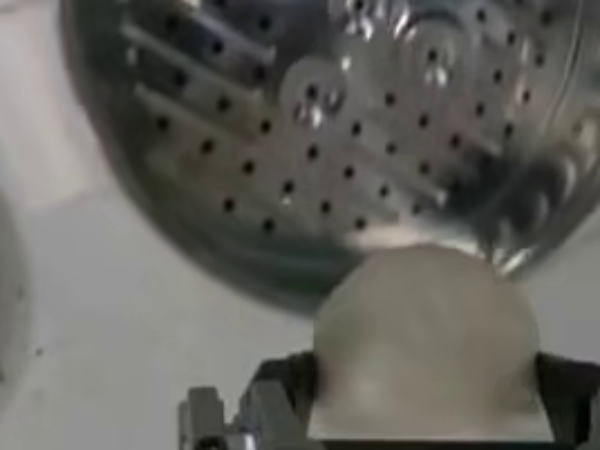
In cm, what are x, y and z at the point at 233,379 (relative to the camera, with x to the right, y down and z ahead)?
(-4.8, 11.8, 58.0)

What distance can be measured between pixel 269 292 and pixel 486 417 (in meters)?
0.138

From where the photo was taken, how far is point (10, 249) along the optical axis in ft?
1.662

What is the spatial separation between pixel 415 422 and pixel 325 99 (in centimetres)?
21.9

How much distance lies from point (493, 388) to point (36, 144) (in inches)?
8.15

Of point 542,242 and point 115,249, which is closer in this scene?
point 542,242

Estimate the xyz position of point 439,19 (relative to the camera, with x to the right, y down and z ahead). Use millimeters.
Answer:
(78, -114, 394)

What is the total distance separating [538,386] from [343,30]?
22.9 centimetres

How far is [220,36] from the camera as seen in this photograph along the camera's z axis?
36.9cm

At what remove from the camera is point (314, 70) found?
1.266ft

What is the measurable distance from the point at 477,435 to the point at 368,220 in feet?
0.702

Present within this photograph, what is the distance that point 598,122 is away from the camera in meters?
0.378

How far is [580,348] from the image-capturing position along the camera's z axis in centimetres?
52.9

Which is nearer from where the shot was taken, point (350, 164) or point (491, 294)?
point (491, 294)

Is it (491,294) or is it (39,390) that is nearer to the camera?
(491,294)

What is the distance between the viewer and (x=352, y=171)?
16.04 inches

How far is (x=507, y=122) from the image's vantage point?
41.6 centimetres

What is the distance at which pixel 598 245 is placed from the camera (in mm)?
641

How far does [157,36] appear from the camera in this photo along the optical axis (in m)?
0.361

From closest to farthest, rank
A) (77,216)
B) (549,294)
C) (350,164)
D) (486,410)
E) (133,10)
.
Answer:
(486,410)
(133,10)
(350,164)
(77,216)
(549,294)

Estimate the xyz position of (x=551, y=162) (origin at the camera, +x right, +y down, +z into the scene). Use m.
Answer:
(0.143, -0.035, 0.400)

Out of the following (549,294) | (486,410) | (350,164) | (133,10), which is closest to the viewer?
(486,410)

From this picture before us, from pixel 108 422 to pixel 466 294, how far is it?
1.325ft
